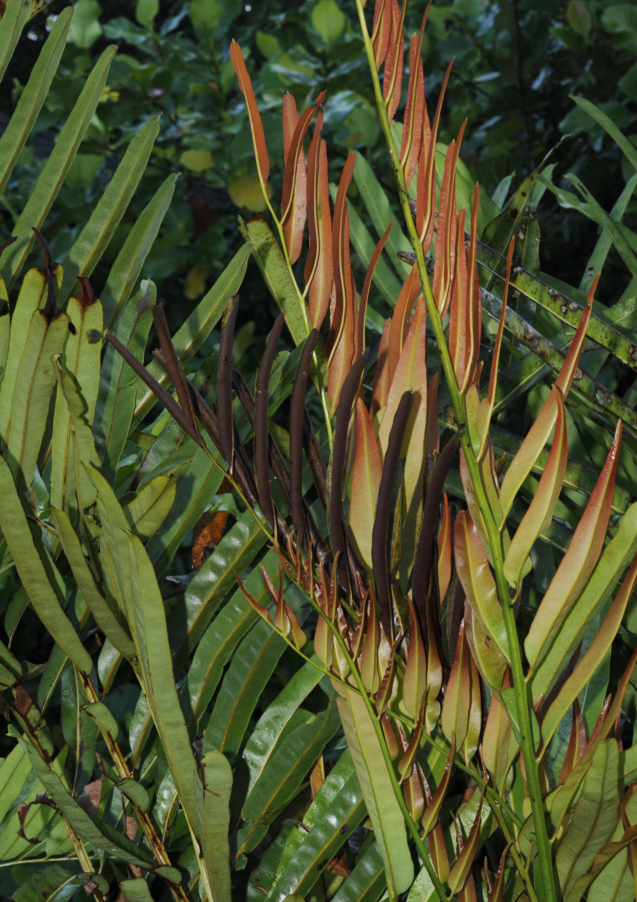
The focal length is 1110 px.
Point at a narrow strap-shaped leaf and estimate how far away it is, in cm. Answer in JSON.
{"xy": [575, 560], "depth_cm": 76.8}
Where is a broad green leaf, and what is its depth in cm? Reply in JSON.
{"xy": [160, 671], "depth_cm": 86.2}
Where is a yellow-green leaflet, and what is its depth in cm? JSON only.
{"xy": [85, 390], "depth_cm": 98.9}
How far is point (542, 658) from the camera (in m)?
0.787
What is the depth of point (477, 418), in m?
0.790
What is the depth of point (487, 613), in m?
0.786
